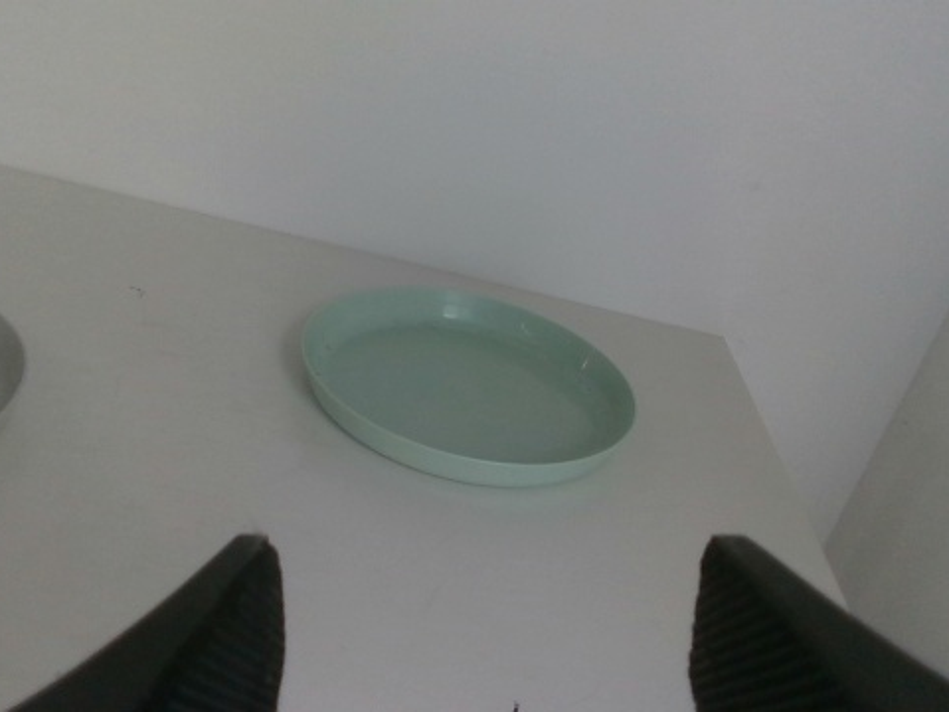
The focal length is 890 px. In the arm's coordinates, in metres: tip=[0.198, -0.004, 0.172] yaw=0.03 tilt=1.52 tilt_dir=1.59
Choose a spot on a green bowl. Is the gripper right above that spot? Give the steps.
Green bowl: at (469, 382)
Where the gripper would land: below the image
Gap right in the image ≈ 0.030 m
Gap up in the image ≈ 0.370 m
Image right, in the arm's axes = (cos(yaw), sin(yaw)) = (cos(0.03), sin(0.03)) = (1.000, 0.030)
Image up, in the arm's axes = (-sin(yaw), cos(yaw)) = (-0.030, 1.000)
Move = gap right * image right + gap up * image up = 0.030 * (1.000, 0.030) + 0.370 * (-0.030, 1.000) = (0.019, 0.371) m
Target = tip + move = (0.198, -0.004) + (0.019, 0.371) = (0.217, 0.367) m
Length of the move = sqrt(0.019^2 + 0.371^2) = 0.371 m
Lined up (within 0.02 m)? 0.371 >= 0.02, so no
